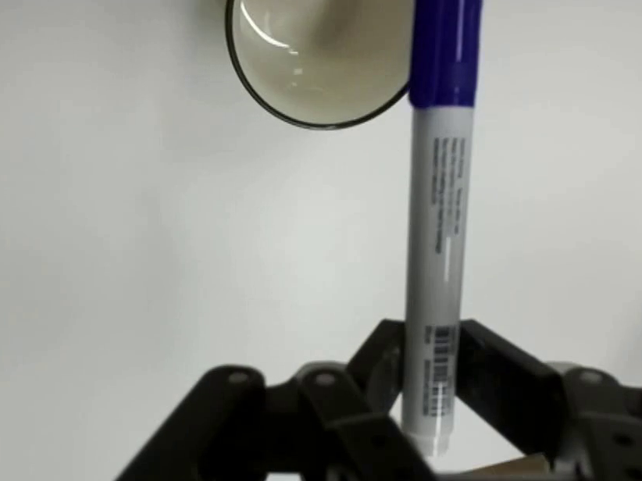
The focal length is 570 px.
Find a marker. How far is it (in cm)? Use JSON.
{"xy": [435, 295], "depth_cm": 14.8}
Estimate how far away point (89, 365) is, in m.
0.464
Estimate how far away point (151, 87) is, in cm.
33.4
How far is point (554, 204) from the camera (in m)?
0.472
